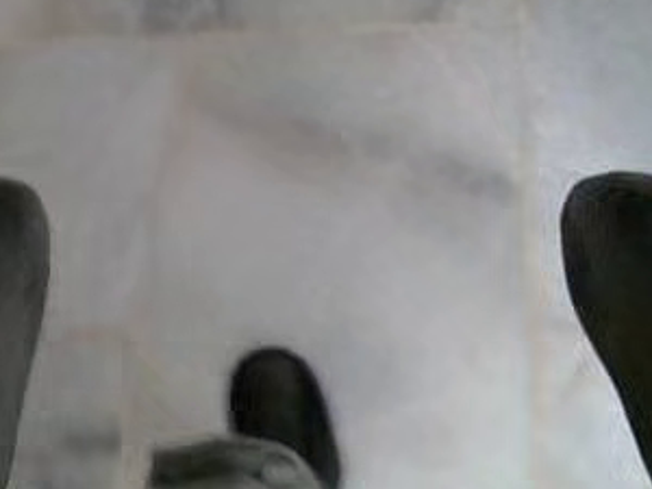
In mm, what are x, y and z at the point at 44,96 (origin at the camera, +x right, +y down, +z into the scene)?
(-223, -116, 656)

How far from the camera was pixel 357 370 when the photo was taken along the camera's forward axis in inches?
25.43

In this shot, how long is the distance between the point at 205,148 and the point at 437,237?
0.183 metres

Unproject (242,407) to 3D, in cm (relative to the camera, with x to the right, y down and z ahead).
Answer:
(-6.2, 11.6, 63.3)

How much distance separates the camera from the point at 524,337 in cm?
64.5

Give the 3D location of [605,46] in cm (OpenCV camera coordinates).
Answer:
(19.8, -14.4, 64.9)

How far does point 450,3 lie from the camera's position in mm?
652

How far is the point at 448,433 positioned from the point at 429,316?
82 millimetres

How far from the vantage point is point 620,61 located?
0.649 metres

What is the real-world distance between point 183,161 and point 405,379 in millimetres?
226

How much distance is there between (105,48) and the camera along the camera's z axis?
657 mm

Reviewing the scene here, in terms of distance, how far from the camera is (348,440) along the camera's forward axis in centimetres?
64.5

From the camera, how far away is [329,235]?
2.129ft

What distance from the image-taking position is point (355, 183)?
25.58 inches

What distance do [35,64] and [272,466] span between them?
46.5 centimetres

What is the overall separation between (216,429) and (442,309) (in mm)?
185

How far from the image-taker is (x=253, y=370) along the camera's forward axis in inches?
25.28

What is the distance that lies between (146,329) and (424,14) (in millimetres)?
315
